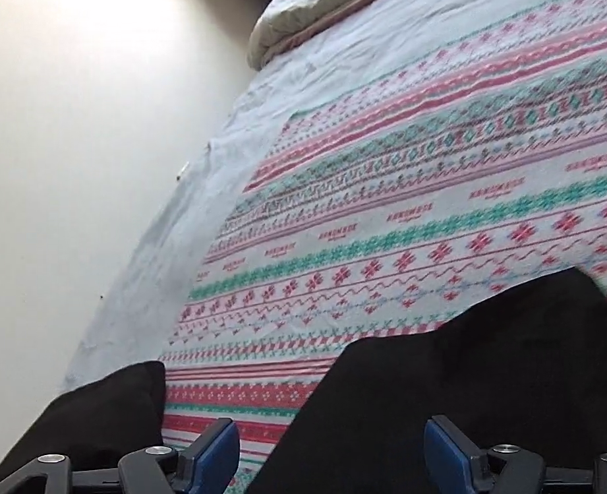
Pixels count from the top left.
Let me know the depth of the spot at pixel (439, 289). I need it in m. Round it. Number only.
0.27
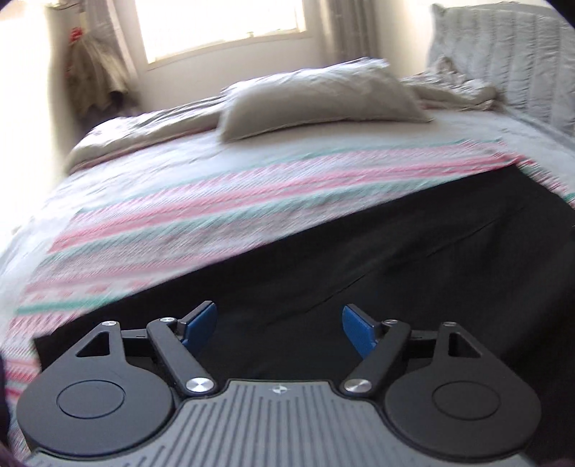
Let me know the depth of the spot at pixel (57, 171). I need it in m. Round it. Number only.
1.36
